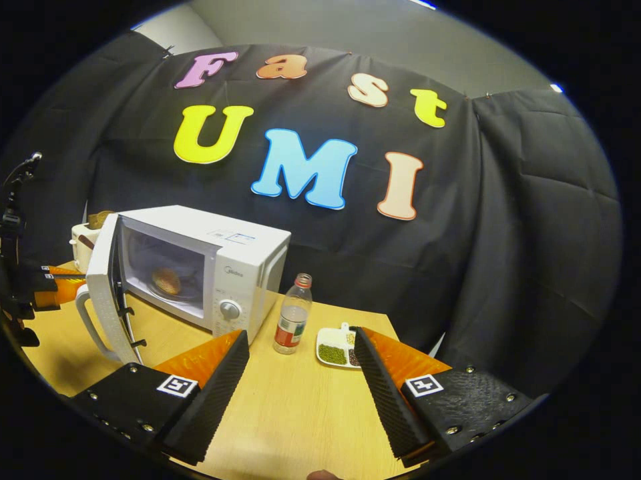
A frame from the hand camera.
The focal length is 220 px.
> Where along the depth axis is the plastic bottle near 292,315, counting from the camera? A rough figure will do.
About 41 centimeters from the camera.
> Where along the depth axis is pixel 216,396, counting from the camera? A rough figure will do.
About 6 centimeters from the camera.
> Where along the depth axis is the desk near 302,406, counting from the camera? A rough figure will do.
About 28 centimeters from the camera.
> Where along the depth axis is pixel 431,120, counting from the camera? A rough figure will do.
About 70 centimeters from the camera.
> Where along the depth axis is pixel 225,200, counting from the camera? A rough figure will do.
About 73 centimeters from the camera.
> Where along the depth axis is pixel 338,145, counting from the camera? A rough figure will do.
About 71 centimeters from the camera.
